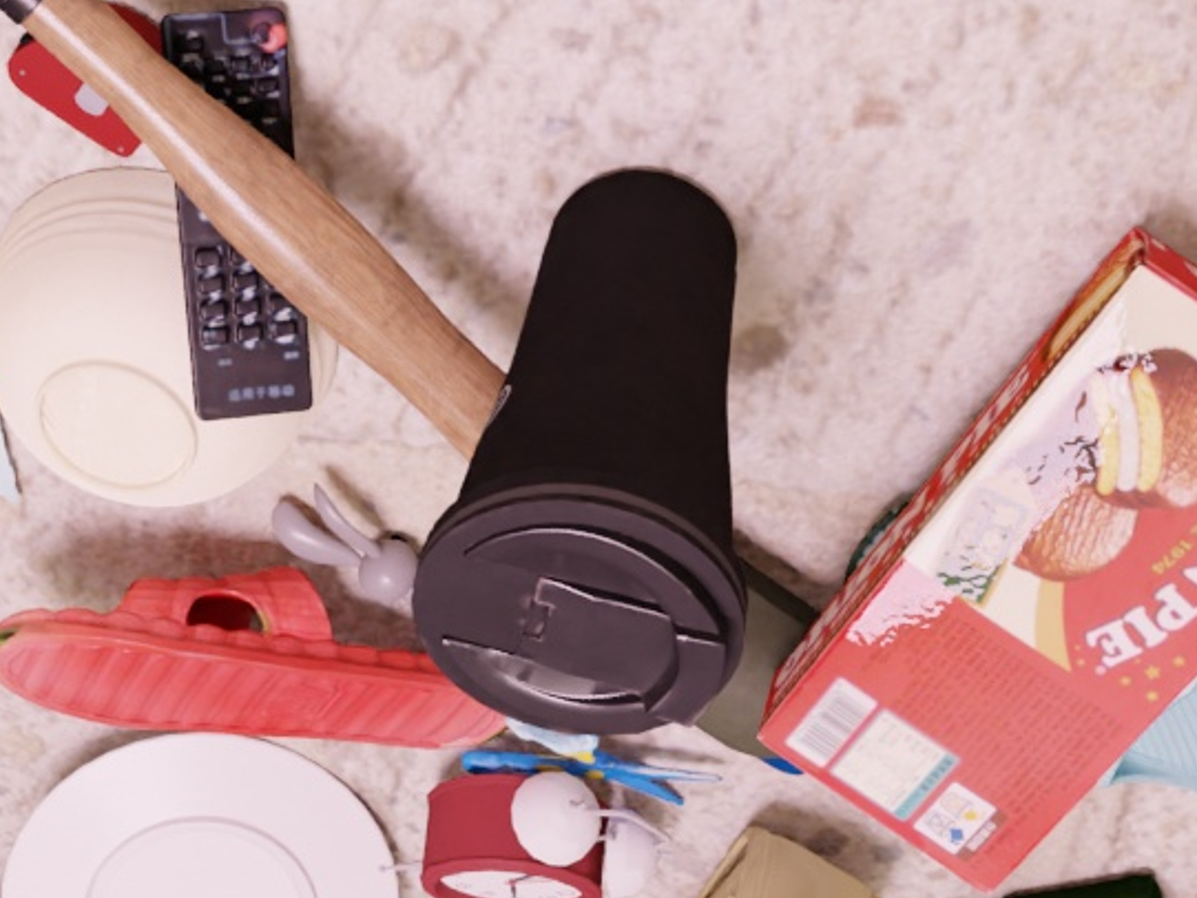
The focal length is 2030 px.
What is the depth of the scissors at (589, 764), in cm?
96.8
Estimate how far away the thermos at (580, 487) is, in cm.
70.7
